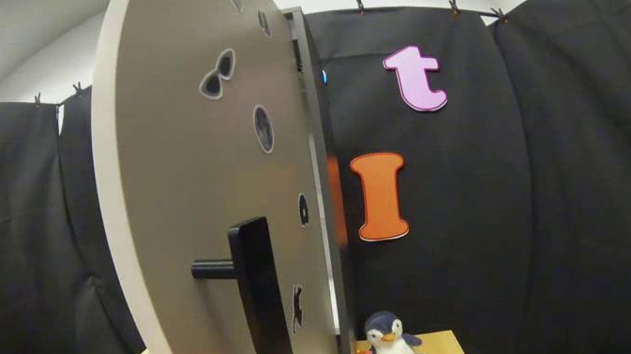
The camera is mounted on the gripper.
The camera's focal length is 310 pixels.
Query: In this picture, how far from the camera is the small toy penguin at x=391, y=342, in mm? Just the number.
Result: 606
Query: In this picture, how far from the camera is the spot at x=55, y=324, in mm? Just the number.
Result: 718
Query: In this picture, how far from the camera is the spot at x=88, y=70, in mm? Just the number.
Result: 1106
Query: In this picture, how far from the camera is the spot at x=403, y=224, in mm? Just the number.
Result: 916
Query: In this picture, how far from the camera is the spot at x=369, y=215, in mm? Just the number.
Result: 932
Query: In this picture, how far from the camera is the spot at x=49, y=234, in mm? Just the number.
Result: 857
